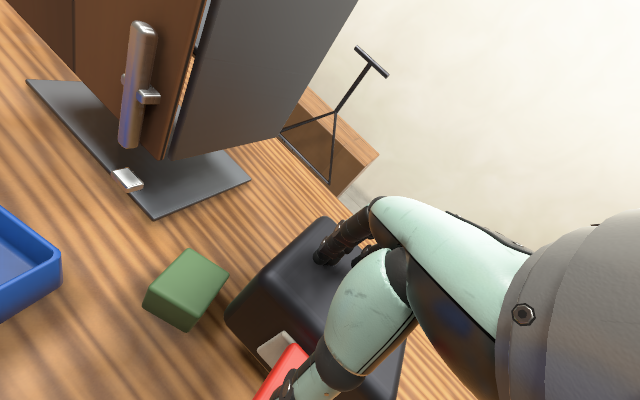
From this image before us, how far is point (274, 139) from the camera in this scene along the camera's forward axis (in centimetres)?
59.8

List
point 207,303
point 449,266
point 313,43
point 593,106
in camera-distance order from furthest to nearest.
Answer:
point 593,106
point 313,43
point 207,303
point 449,266

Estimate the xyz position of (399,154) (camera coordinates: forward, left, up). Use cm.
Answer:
(203.9, -67.0, 38.3)

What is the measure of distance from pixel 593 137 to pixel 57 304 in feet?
7.732

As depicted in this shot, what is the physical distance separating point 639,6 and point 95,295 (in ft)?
7.853

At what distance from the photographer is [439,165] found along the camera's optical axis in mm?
1933

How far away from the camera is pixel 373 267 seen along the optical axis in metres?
0.087

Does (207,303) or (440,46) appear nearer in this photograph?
(207,303)

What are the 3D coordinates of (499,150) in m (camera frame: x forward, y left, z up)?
(1.726, -1.280, 0.353)

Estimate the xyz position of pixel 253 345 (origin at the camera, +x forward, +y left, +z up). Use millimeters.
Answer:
(213, 59, -128)

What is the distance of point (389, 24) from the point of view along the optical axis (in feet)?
5.754

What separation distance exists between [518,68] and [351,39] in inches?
45.49

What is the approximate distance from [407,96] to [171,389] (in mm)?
2072

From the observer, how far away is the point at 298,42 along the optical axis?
0.249 metres

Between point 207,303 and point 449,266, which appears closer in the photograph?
point 449,266

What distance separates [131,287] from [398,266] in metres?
0.286

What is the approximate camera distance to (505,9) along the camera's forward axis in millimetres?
1470

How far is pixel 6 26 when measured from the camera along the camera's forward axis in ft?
1.196

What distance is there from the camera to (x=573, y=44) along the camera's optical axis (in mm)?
1398

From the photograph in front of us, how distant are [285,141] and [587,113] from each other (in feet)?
6.026

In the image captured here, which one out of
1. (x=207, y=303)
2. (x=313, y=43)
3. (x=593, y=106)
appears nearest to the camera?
(x=207, y=303)

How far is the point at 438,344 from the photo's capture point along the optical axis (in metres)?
0.062

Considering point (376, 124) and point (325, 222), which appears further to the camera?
point (376, 124)
